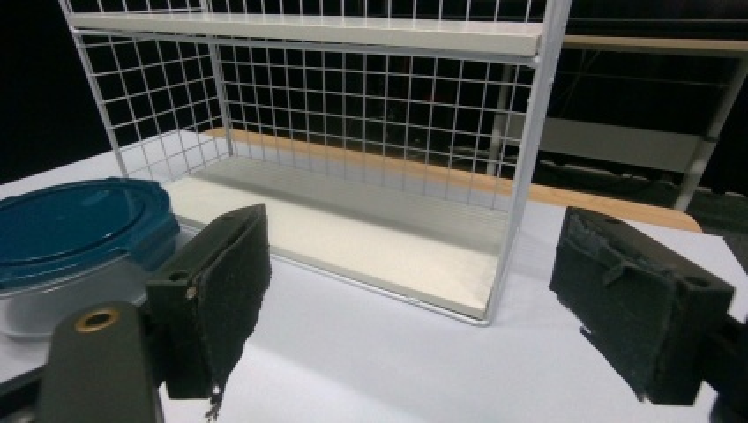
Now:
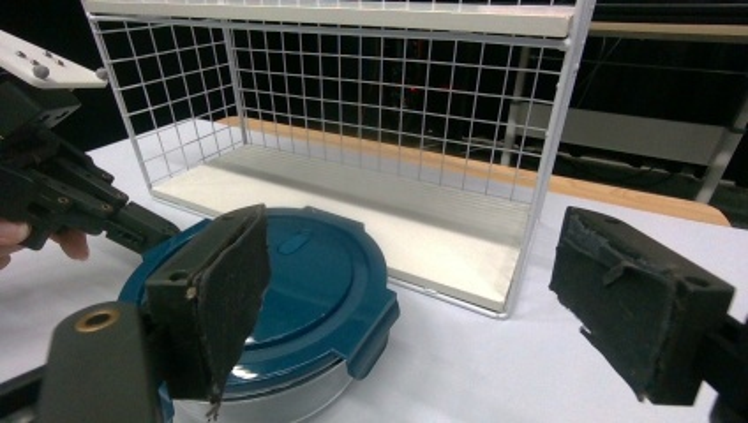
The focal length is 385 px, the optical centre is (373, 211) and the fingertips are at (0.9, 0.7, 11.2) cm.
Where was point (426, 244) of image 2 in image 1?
[408, 253]
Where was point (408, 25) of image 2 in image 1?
[389, 43]
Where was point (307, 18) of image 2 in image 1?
[291, 35]
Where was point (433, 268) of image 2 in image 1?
[415, 277]
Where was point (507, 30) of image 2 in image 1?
[480, 49]
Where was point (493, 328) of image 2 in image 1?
[474, 335]
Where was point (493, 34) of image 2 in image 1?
[469, 52]
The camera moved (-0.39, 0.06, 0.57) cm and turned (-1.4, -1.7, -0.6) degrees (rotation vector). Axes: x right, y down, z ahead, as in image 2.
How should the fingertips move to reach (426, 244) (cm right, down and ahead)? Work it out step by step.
Match in image 1: (408, 253)
Lens distortion: small
Corrected for the turn = (408, 253) rotated by (1.4, 1.7, 0.6) degrees = (419, 244)
Parallax in x = 419 − 426 = -7 px, too small to triangulate
Estimated depth ≈ 33.9 cm
Right of the camera = (x − centre x) × depth ÷ focal length = (426 − 373) × 33.9 ÷ 385 = 4.7 cm
Down from the camera = (y − centre y) × depth ÷ focal length = (244 − 211) × 33.9 ÷ 385 = 2.9 cm
Offset = (right, down, depth) − fingertips = (4.7, 2.9, 33.9) − (0.9, 0.7, 11.2) = (3.8, 2.2, 22.7) cm
Would closing now pinch that exact spot? no
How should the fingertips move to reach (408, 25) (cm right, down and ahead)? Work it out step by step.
Match in image 1: (389, 43)
Lens distortion: small
Corrected for the turn = (389, 43) rotated by (1.4, 1.7, 0.6) degrees = (403, 32)
Parallax in y = 32 − 25 = 7 px, too small to triangulate
Estimated depth ≈ 21.0 cm
Right of the camera = (x − centre x) × depth ÷ focal length = (408 − 373) × 21.0 ÷ 385 = 1.9 cm
Down from the camera = (y − centre y) × depth ÷ focal length = (25 − 211) × 21.0 ÷ 385 = -10.1 cm
Offset = (right, down, depth) − fingertips = (1.9, -10.1, 21.0) − (0.9, 0.7, 11.2) = (1.0, -10.8, 9.8) cm
Would closing now pinch that exact spot? no
